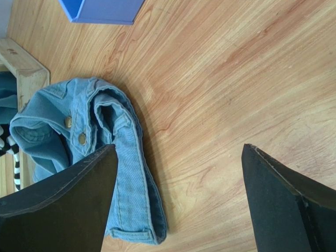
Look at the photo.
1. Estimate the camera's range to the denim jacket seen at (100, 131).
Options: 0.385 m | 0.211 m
0.385 m
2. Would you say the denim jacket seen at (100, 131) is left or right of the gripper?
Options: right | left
left
